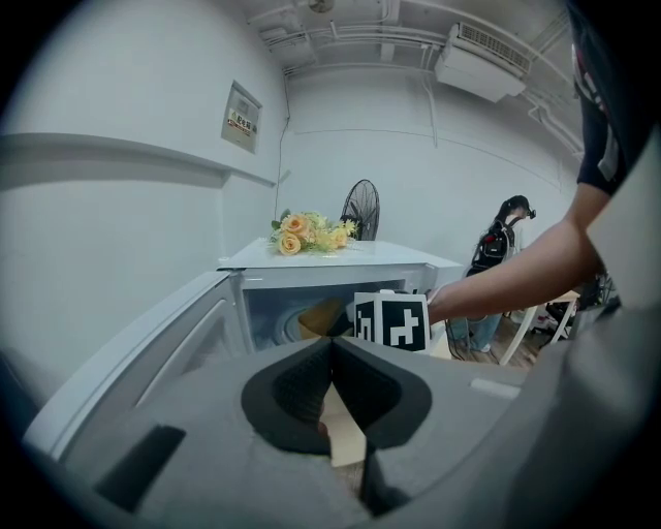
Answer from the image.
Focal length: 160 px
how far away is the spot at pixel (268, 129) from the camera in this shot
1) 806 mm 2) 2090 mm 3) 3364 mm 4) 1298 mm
4
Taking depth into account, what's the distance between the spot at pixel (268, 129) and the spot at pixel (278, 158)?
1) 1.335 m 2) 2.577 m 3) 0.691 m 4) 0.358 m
4
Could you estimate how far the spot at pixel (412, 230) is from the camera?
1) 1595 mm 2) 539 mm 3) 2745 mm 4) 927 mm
1
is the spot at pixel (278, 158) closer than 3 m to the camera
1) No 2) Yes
2
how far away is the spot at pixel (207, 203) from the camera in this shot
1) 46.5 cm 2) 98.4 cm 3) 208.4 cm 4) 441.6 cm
2
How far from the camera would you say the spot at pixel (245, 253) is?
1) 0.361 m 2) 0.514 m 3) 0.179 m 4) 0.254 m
4
